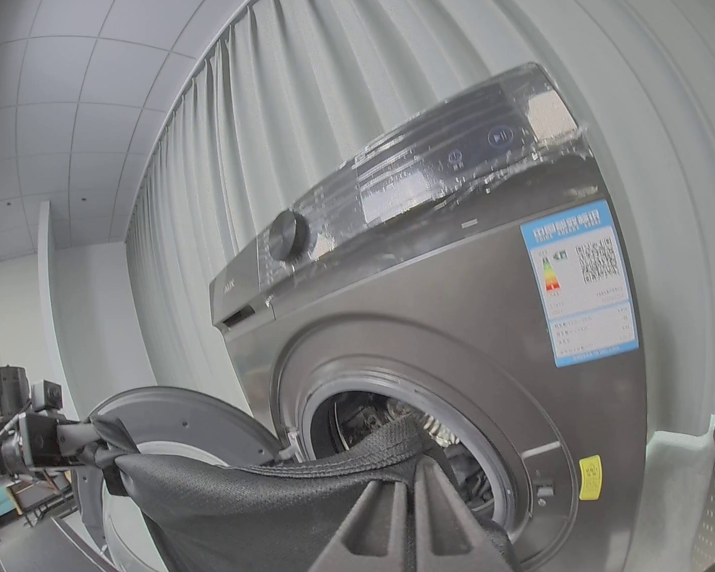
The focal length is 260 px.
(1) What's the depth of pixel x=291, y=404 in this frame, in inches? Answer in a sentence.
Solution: Pixel x=291, y=404 sits 15.3 inches from the camera.
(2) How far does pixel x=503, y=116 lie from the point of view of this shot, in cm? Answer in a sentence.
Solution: From where the picture was taken, pixel x=503, y=116 is about 15.8 centimeters away.
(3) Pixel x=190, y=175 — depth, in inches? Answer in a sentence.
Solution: The z-distance from the camera to pixel x=190, y=175 is 65.3 inches.
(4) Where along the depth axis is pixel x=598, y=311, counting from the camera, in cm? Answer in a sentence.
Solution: Looking through the camera, pixel x=598, y=311 is about 13.4 centimeters away.
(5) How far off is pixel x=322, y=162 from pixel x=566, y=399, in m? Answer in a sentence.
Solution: distance from pixel x=566, y=399 to pixel x=322, y=162 is roughly 1.051 meters
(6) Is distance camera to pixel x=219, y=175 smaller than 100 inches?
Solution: yes
